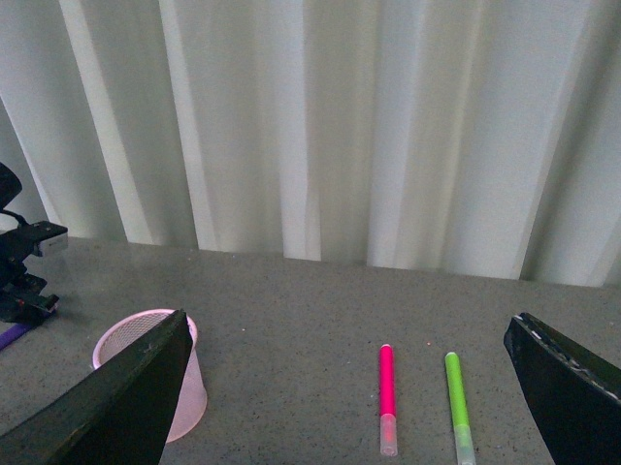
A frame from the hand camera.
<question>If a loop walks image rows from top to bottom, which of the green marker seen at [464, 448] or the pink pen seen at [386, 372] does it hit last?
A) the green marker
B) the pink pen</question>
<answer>A) the green marker</answer>
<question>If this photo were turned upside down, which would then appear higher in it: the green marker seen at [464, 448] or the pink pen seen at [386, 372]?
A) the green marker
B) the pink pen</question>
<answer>A) the green marker</answer>
